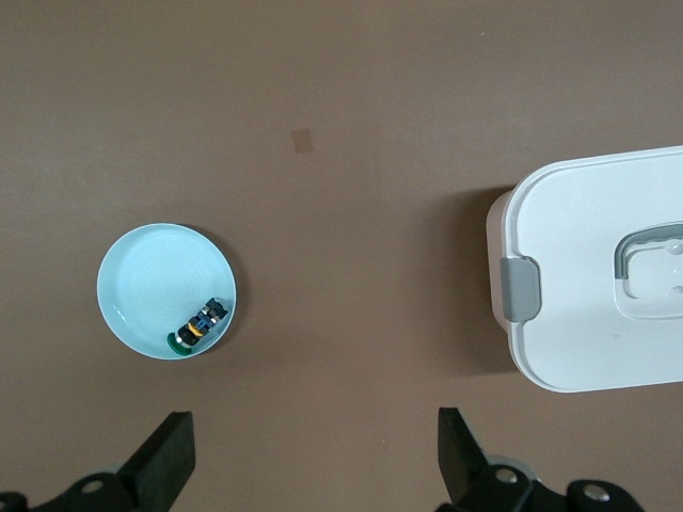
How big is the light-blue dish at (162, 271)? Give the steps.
Physical size ~ 18.4 cm
Opposite edges: (97, 291), (235, 291)
Size in pixels = 235 - 97 = 138 px
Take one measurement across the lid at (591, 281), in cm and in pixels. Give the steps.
Physical size ~ 23.2 cm
Opposite edges: (591, 158), (591, 388)
Size in pixels = 388 - 158 = 230 px
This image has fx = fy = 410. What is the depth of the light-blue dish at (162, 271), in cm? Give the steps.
Distance = focal length * physical size / size in pixels = 410 * 18.4 / 138 = 54.7 cm
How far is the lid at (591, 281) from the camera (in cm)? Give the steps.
Distance = focal length * physical size / size in pixels = 410 * 23.2 / 230 = 41.4 cm
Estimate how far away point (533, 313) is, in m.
0.409
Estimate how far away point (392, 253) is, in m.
0.560
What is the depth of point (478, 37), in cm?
52.3
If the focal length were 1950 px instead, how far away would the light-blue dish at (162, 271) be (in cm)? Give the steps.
Distance = focal length * physical size / size in pixels = 1950 * 18.4 / 138 = 260.0 cm
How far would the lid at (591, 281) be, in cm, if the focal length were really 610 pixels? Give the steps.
Distance = focal length * physical size / size in pixels = 610 * 23.2 / 230 = 61.5 cm
